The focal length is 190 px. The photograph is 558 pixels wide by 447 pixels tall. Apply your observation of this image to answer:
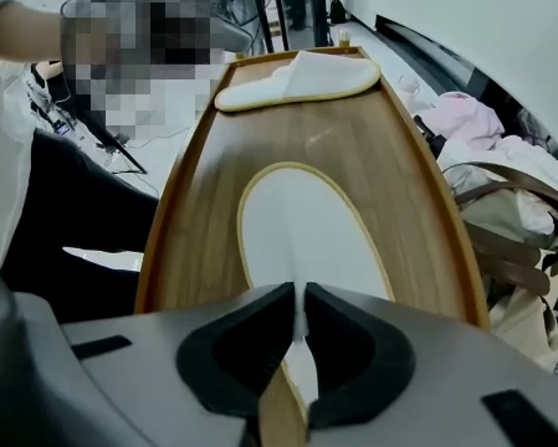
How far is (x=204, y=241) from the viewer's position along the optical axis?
0.596 ft

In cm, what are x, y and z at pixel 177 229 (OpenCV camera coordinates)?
(-10.8, 0.8, 19.2)

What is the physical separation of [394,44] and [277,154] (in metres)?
1.287

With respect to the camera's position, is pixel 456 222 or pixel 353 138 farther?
pixel 353 138

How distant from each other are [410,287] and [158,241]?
9.25 inches

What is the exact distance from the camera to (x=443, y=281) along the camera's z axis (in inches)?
4.84

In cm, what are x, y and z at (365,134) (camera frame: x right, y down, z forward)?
(10.3, -10.5, 19.4)

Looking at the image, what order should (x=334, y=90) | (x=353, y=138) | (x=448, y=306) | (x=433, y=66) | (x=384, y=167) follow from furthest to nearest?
1. (x=433, y=66)
2. (x=334, y=90)
3. (x=353, y=138)
4. (x=384, y=167)
5. (x=448, y=306)

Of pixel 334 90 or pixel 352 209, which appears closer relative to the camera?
pixel 352 209

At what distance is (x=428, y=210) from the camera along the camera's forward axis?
0.146m

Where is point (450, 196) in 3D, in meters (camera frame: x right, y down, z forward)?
(0.160, -0.020, 0.133)

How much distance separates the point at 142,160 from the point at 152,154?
0.103 m

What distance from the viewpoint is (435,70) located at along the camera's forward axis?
20.53 inches

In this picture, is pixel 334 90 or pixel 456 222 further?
pixel 334 90

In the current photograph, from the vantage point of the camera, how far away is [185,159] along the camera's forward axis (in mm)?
217

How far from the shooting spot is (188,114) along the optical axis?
141.4cm

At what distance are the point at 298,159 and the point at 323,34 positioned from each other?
1915 mm

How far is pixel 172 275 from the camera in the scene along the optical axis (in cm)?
17.4

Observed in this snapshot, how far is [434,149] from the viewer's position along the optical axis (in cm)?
40.3

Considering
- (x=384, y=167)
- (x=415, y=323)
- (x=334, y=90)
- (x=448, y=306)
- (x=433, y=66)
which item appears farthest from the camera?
(x=433, y=66)

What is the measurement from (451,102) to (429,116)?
0.273ft

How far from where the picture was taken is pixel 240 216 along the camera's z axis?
0.181 meters

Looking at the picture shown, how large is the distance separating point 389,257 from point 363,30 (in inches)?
72.73
